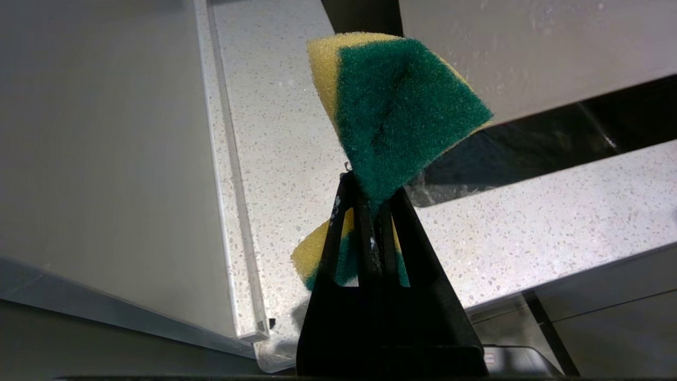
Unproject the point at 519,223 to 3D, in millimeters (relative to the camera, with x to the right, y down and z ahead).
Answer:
(185, 28, 352)

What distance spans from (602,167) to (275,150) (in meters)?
0.377

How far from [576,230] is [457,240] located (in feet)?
0.410

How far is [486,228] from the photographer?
0.349 metres

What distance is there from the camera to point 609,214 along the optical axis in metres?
0.357

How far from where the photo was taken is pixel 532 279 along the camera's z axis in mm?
324

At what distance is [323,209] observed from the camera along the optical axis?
0.369 metres

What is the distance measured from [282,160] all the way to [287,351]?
211mm

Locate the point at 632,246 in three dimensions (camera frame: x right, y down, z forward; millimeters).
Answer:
(294, 51, 339)

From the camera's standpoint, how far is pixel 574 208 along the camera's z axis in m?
0.360

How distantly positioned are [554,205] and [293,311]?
0.955ft

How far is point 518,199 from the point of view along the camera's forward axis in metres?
0.365

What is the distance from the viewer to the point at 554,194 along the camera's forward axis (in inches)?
14.50

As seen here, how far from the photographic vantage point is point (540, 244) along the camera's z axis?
1.115ft

